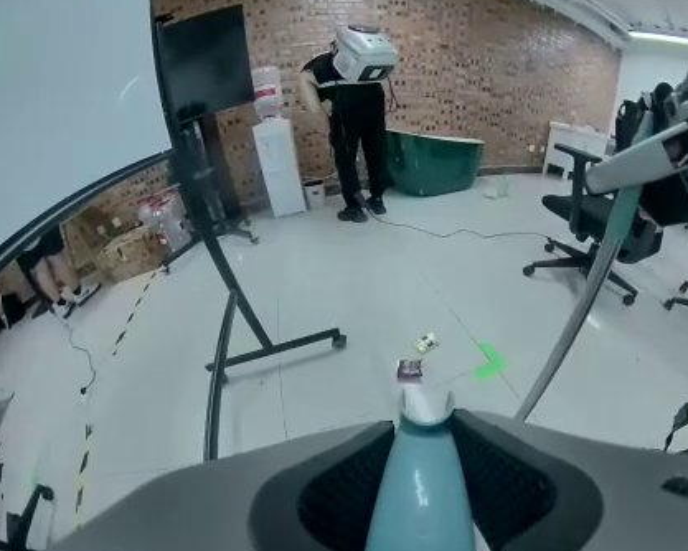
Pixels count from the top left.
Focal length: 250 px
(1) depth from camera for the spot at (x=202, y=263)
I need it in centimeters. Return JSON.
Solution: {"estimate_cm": 191.1}
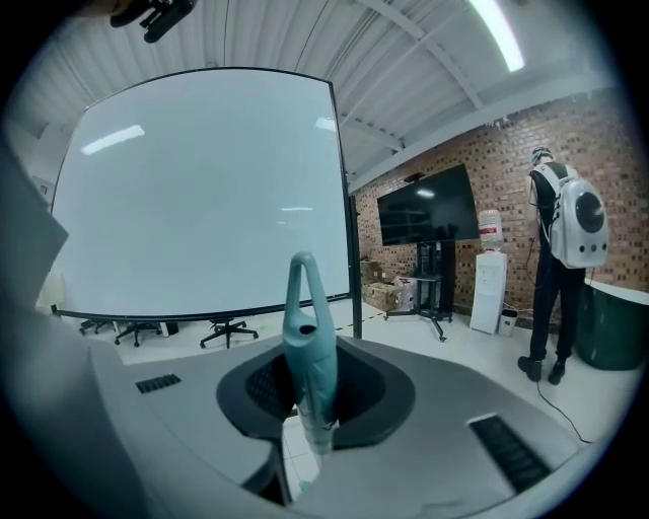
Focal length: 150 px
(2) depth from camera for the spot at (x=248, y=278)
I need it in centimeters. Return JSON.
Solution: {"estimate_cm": 36.6}
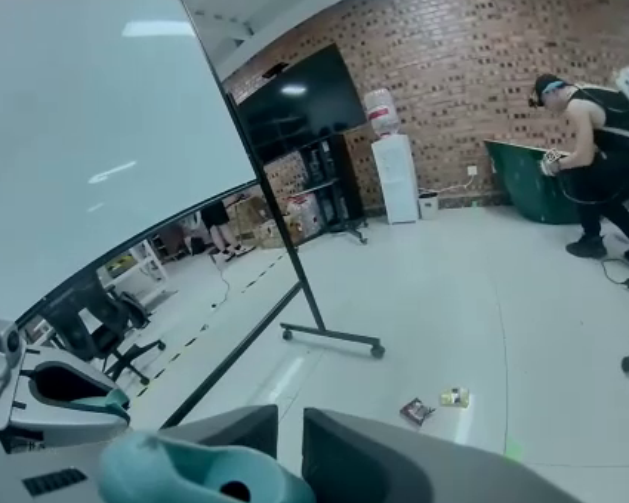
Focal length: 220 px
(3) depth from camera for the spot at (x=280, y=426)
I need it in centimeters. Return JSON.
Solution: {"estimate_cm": 67.5}
